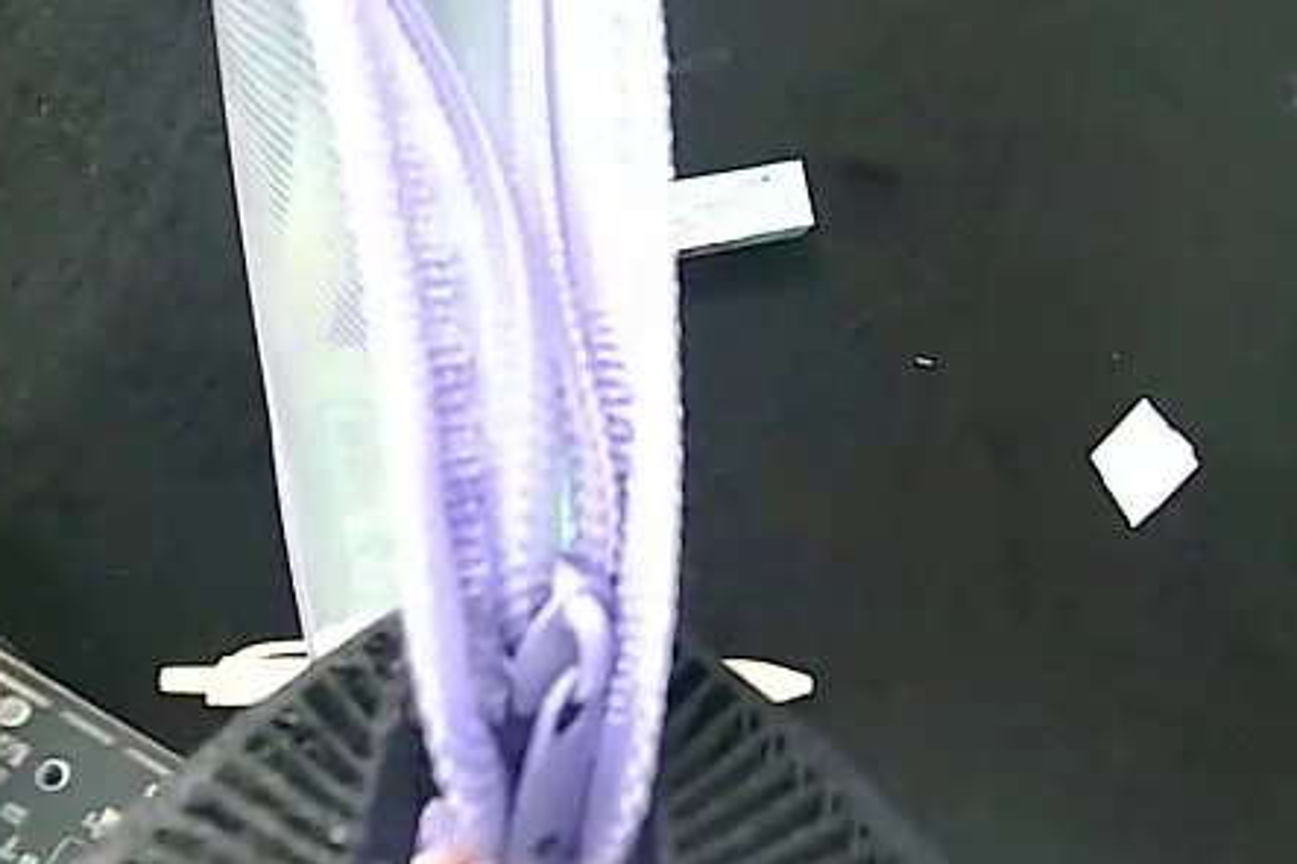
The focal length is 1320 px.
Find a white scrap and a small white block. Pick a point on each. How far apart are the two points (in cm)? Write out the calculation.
White scrap: at (1140, 461), depth ~ 31.7 cm
Small white block: at (739, 206), depth ~ 30.2 cm
Gap across the image ~ 11.3 cm
Depth gap = 31.7 - 30.2 = 1.5 cm
Distance = sqrt(gap across the image**2 + depth gap**2) = sqrt(11.3**2 + 1.5**2) = 11.4 cm
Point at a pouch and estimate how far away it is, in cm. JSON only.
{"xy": [475, 329], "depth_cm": 11.0}
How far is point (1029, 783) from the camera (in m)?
0.305
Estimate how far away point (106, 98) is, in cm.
30.4
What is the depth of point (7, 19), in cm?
30.4
